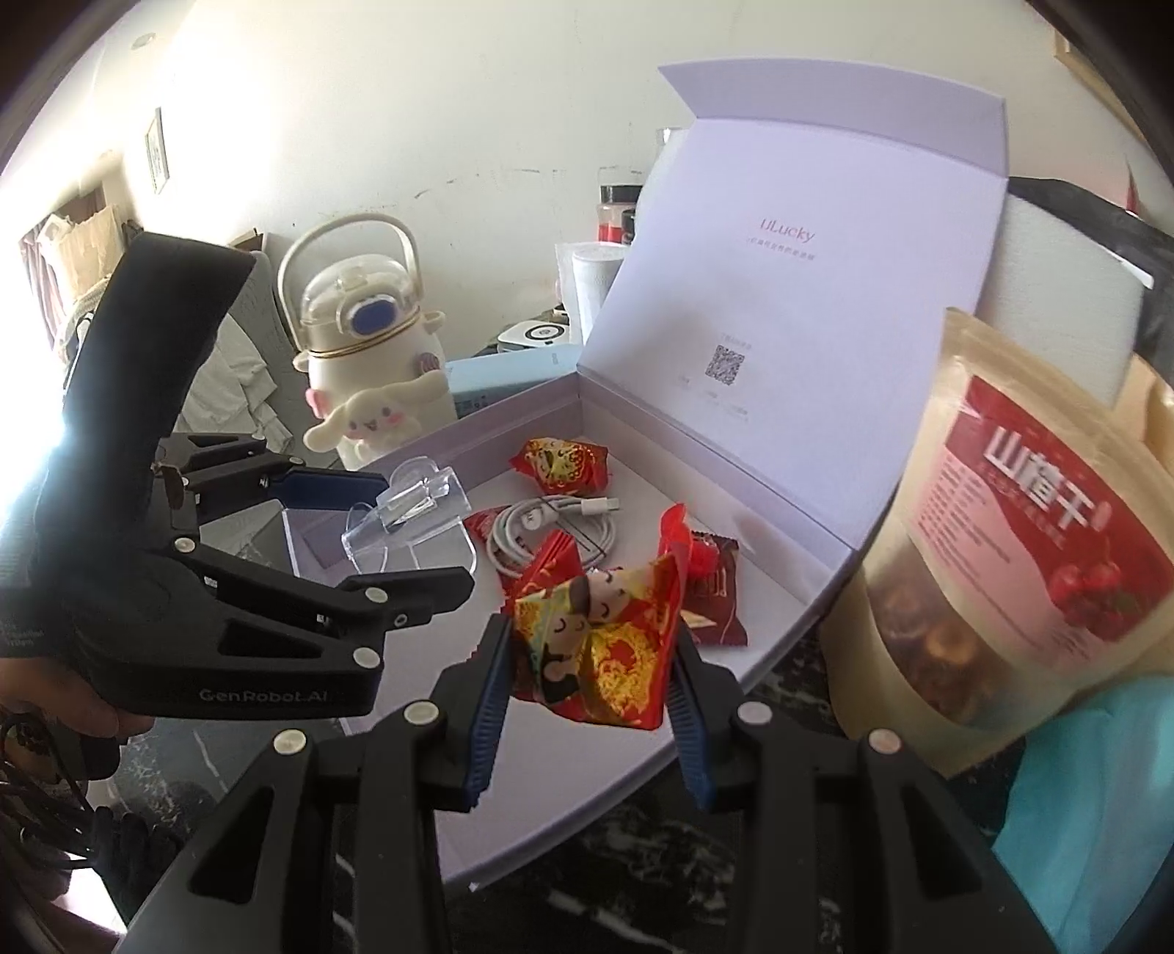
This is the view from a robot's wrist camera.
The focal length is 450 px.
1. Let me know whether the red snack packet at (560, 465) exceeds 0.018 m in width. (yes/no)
yes
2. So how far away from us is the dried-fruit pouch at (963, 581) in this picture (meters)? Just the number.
0.116
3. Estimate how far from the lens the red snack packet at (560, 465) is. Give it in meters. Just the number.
0.280
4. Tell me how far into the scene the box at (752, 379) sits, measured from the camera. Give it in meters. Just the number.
0.220
